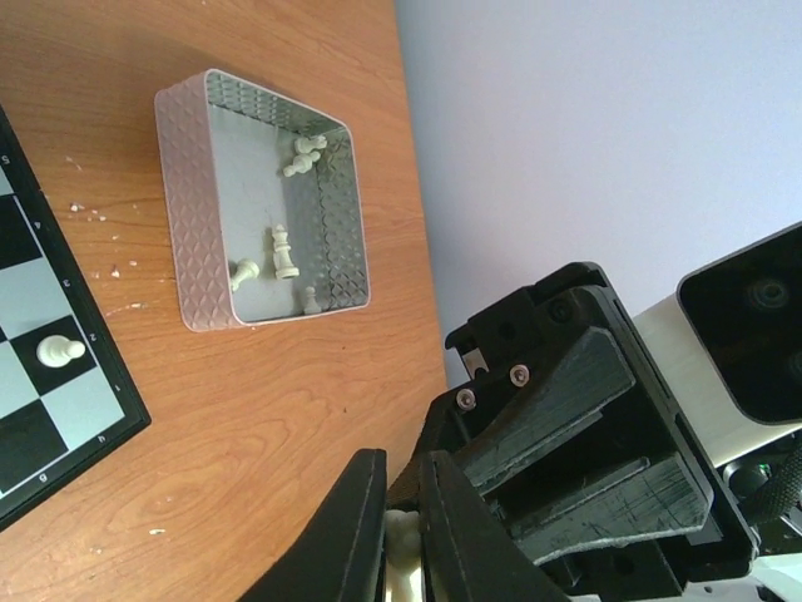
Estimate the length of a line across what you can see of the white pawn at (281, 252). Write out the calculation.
Actual size: about 4.6 cm
Edge pixels: (273, 227), (289, 277)
Size in the image = sqrt((289 - 273)^2 + (277 - 227)^2) = 52 px
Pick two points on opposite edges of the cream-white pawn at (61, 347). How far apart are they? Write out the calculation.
Actual size: about 1.6 cm
Edge pixels: (61, 335), (61, 366)
Size in the image = 366 - 335 = 31 px
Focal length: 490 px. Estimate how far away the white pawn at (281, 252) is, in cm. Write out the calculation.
Depth = focal length * actual size / size in the image = 490 * 4.6 / 52 = 43.3 cm
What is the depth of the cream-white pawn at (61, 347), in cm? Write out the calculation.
Depth = focal length * actual size / size in the image = 490 * 1.6 / 31 = 25.3 cm
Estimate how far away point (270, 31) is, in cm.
44.4
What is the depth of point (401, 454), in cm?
58.4
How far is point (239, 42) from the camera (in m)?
0.408
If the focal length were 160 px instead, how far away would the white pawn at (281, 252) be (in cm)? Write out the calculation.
Depth = focal length * actual size / size in the image = 160 * 4.6 / 52 = 14.2 cm
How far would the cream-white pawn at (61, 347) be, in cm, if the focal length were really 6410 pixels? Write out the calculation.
Depth = focal length * actual size / size in the image = 6410 * 1.6 / 31 = 330.8 cm
